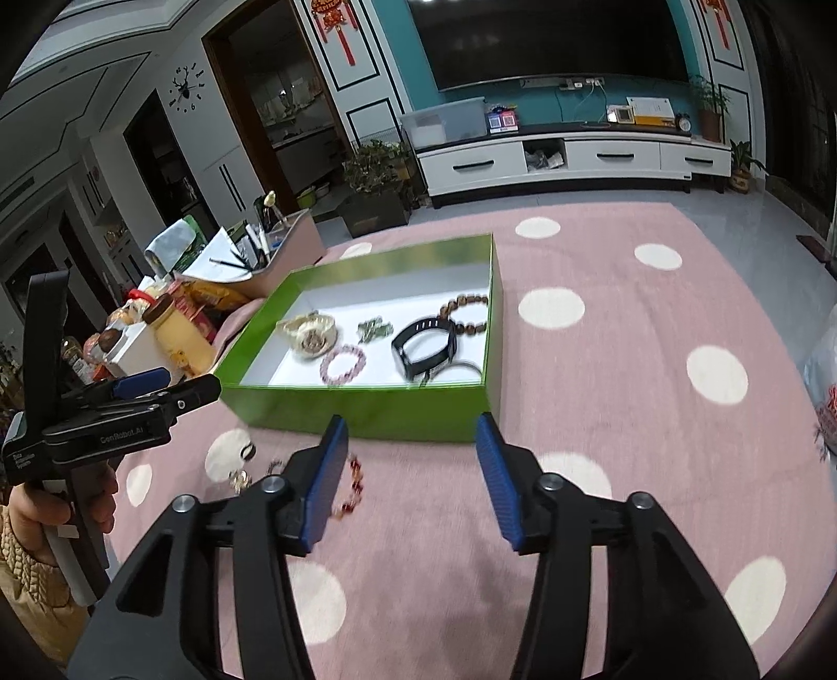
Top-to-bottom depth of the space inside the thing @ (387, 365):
7.3 centimetres
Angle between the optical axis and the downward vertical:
50 degrees
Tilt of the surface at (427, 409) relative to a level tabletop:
90 degrees
